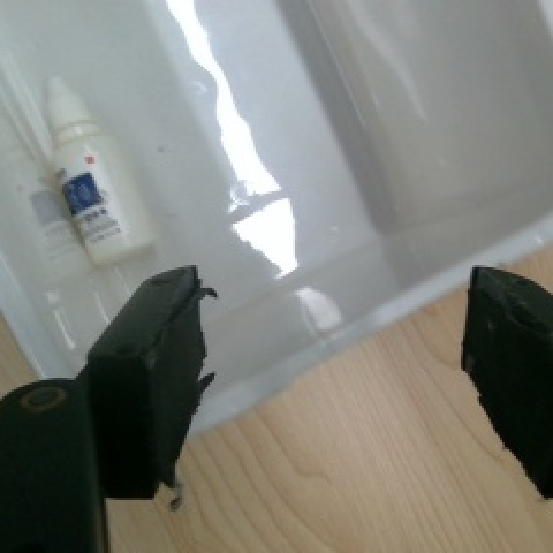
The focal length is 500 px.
Input: Can you estimate how wide the small white bottle at (x=93, y=171) actually is? Tell me briefly.
Output: 33 mm wide.
Input: What's the overall length of the small white bottle at (x=93, y=171)? Answer in a sentence.
Output: I make the small white bottle at (x=93, y=171) about 89 mm.
